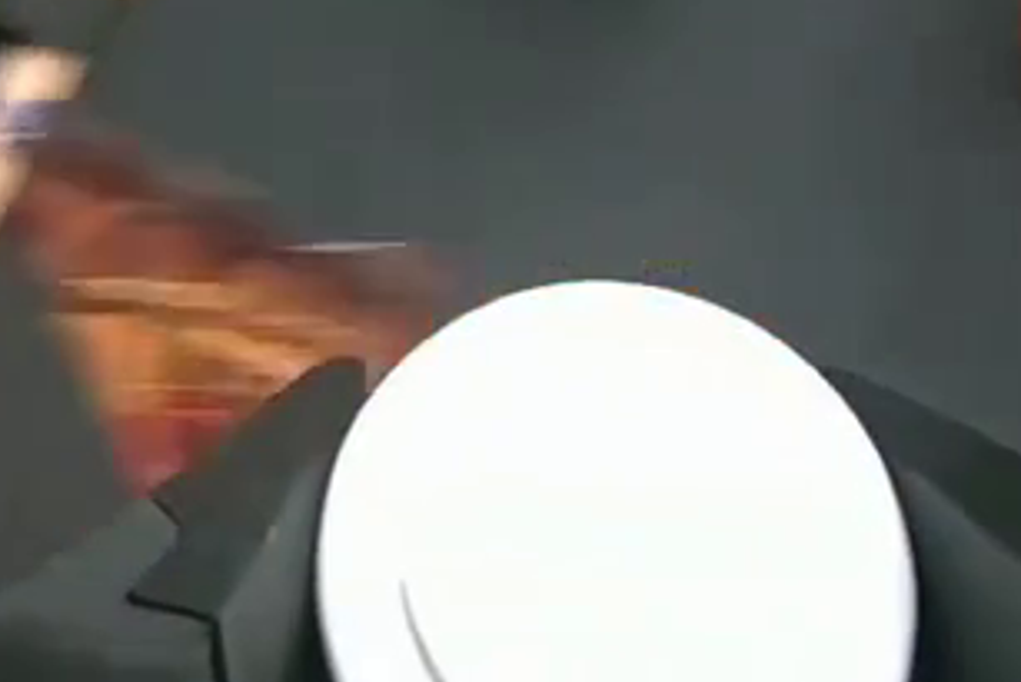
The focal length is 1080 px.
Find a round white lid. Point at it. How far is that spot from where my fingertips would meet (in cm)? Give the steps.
Where the fingertips would meet: pixel (594, 410), depth ~ 10.9 cm
Round white lid: pixel (613, 570), depth ~ 7.7 cm
Forward = object depth - fingertip depth = 7.7 - 10.9 = -3.2 cm
Right of the fingertips ~ -0.2 cm
Down from the fingertips ~ 0.6 cm
Straight-line distance = sqrt(forward**2 + right**2 + down**2) = sqrt((-3.2)**2 + (-0.2)**2 + 0.6**2) = 3.3 cm
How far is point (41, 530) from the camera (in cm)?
25.1
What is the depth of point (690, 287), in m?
0.294
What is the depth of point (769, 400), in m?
0.084
